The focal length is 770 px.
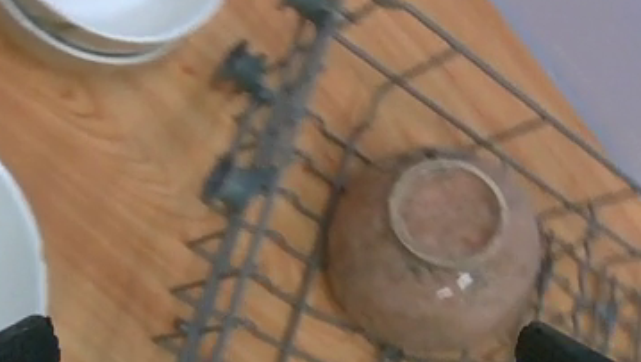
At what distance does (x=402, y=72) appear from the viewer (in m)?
0.58

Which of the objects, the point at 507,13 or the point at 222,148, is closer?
the point at 222,148

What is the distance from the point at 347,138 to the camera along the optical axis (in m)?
0.53

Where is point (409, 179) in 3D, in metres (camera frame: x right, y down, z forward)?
(0.050, 0.000, 0.441)

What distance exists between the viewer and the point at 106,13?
1.297ft

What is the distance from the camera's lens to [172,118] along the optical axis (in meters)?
0.45

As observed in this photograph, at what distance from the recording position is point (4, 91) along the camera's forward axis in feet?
1.31

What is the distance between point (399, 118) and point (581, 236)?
206 mm

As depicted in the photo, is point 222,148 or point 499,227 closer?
point 499,227

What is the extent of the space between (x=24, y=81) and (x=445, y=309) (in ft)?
0.85

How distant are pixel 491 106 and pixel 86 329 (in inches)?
14.67

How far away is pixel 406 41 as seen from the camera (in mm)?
585

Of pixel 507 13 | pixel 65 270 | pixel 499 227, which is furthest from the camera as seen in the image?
pixel 507 13

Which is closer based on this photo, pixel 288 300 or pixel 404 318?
pixel 404 318

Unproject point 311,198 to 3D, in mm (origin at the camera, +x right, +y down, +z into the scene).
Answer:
(-7, 12, 498)

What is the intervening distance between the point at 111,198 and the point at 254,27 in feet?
0.51

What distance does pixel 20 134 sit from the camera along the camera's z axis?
0.40m

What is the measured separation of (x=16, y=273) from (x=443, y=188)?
0.23 m

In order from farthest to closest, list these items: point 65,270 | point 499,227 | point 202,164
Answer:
point 202,164, point 499,227, point 65,270

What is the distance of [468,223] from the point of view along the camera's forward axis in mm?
432

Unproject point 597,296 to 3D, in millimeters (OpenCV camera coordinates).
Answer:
(228, 97, 642)

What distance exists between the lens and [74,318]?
39.0 cm

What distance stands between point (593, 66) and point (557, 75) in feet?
0.10
